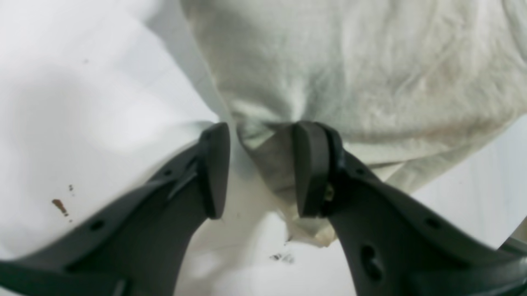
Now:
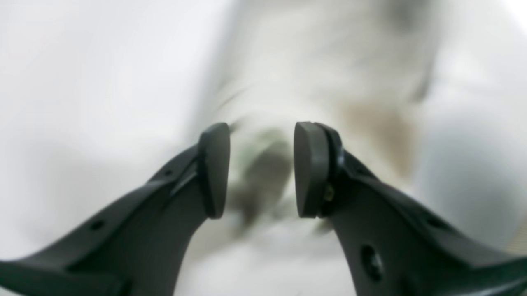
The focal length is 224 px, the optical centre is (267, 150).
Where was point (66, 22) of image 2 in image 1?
out of view
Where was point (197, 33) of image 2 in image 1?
out of view
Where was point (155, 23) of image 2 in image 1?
out of view
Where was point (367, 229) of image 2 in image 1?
on the gripper
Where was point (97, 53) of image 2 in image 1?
out of view
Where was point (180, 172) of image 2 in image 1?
on the gripper
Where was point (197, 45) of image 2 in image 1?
out of view
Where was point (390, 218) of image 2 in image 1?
on the gripper
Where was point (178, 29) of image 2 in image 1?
out of view
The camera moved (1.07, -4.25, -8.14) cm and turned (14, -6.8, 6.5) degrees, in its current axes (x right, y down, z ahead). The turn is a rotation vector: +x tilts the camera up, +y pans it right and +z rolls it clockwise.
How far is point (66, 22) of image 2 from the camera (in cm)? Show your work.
Same point in image 1: out of view, so can't triangulate
Estimated depth ≈ 22.1 cm
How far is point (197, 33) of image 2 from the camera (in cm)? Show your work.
Same point in image 1: out of view, so can't triangulate
Estimated depth ≈ 20.7 cm
